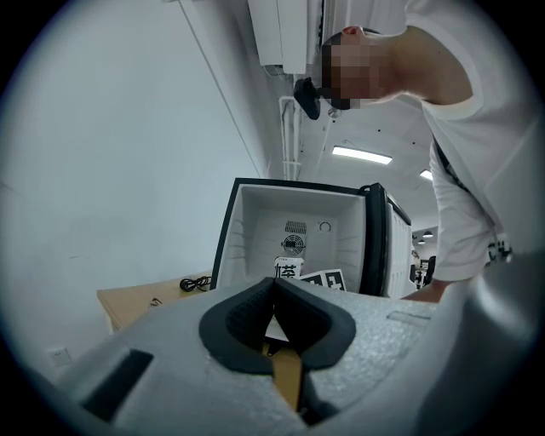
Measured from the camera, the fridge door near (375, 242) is 25 centimeters away.
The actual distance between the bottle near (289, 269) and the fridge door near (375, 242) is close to 22 centimeters.
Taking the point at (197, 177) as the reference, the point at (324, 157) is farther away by 252 centimeters.
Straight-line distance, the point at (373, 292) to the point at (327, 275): 13 centimeters.
